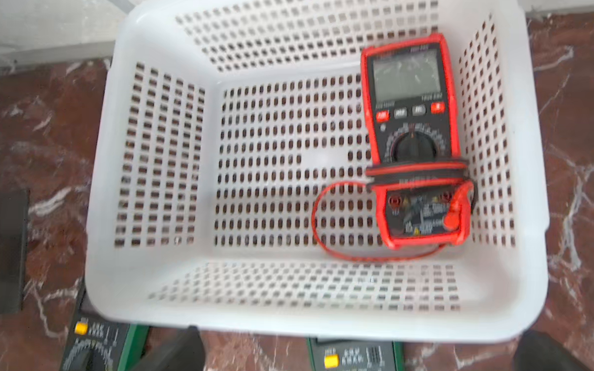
**Question:** Say the depth of the red multimeter at [411, 122].
**Answer:** About 26.6 cm.

**Question:** Say the depth of pixel [18, 2].
**Answer:** About 46.3 cm.

**Question:** Say the depth of pixel [398, 322].
**Answer:** About 21.7 cm.

